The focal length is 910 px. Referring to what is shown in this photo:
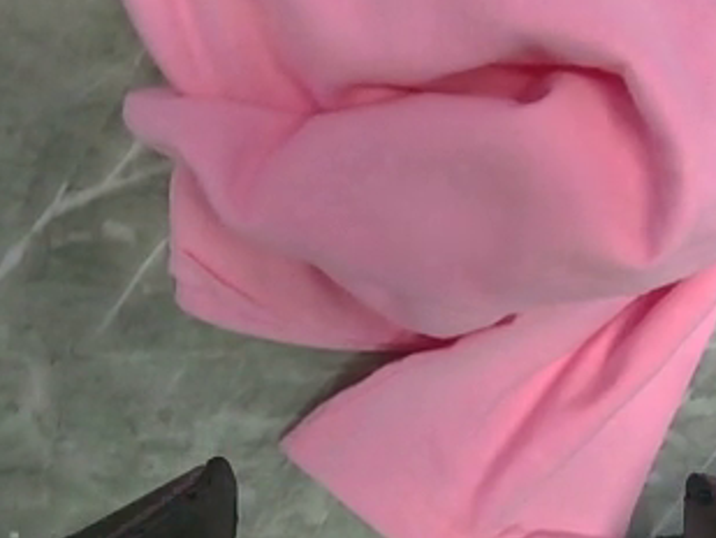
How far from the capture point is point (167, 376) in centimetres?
28.4

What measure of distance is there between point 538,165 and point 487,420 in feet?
0.495

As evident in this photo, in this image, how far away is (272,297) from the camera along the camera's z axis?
0.273 meters

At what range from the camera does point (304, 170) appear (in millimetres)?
217

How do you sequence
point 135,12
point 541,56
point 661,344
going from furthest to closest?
point 661,344, point 135,12, point 541,56

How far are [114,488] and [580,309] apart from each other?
6.46 inches

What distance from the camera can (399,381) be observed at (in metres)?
0.300

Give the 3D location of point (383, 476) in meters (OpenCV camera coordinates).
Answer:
(0.009, 0.074, 0.320)

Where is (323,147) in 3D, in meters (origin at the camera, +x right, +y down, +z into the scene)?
(-0.007, -0.027, 0.217)

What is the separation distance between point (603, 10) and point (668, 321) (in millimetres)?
167

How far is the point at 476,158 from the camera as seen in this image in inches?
8.03

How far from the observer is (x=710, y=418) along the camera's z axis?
1.256ft

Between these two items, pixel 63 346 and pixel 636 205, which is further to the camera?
pixel 63 346

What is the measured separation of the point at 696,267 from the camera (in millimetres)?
222

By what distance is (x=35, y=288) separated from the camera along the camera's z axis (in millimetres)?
263

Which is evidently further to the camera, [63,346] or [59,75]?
[63,346]

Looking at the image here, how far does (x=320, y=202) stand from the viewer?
21.5 cm

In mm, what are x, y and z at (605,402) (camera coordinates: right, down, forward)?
(95, 51, 338)

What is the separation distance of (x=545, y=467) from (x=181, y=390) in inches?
5.75

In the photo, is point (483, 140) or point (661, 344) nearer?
point (483, 140)

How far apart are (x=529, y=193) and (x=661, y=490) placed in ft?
0.777

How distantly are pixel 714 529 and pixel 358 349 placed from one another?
0.185m

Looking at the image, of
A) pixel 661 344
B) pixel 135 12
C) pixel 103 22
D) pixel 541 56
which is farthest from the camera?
pixel 661 344
